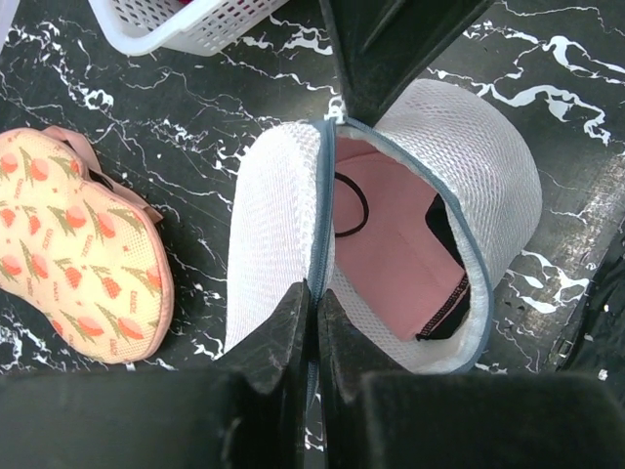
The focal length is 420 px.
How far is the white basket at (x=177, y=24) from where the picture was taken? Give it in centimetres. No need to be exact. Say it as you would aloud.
thirty-three centimetres
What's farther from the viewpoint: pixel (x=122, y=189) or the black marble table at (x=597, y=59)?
pixel (x=122, y=189)
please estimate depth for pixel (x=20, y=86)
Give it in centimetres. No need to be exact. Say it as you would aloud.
fifty-two centimetres
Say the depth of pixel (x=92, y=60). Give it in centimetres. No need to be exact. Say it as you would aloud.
forty-nine centimetres
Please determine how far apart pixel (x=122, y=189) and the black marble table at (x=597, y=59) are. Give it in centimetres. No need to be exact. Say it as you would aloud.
forty-five centimetres
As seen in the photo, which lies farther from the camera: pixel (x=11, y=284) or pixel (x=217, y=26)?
pixel (x=11, y=284)
